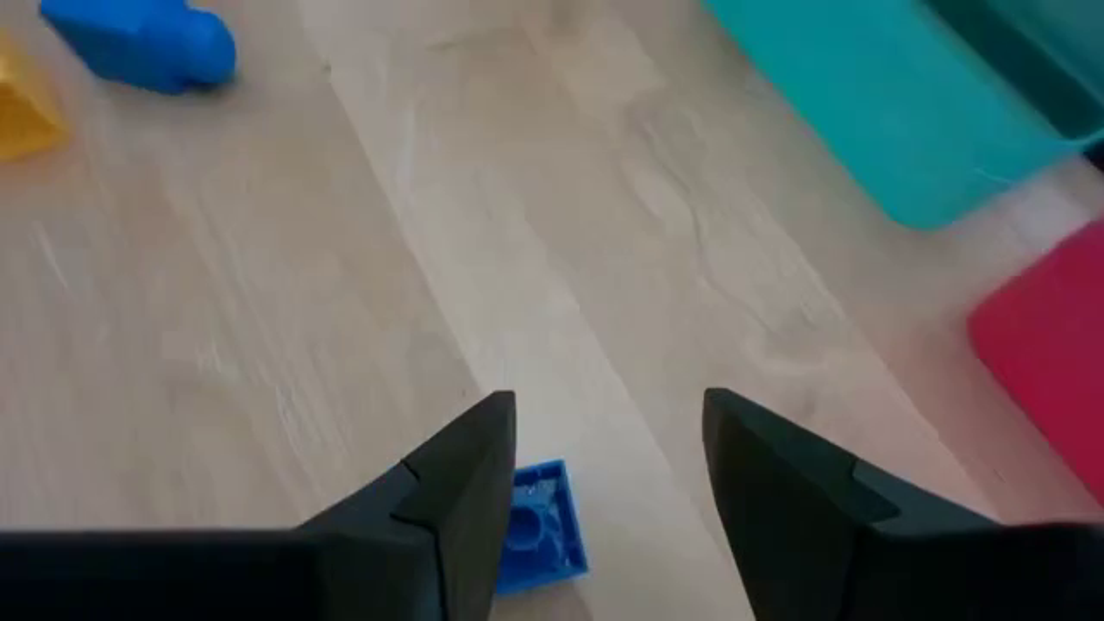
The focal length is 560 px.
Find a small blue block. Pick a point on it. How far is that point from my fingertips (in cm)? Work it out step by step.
Where the fingertips would meet: pixel (611, 409), depth ~ 10.9 cm
Small blue block: pixel (539, 528), depth ~ 15.9 cm
Forward = object depth - fingertip depth = 15.9 - 10.9 = 5.0 cm
Right of the fingertips ~ -1.6 cm
Down from the fingertips ~ 4.2 cm
Straight-line distance = sqrt(forward**2 + right**2 + down**2) = sqrt(5.0**2 + (-1.6)**2 + 4.2**2) = 6.7 cm
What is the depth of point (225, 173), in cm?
22.1
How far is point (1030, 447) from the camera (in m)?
0.203
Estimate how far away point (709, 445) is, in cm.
10.0
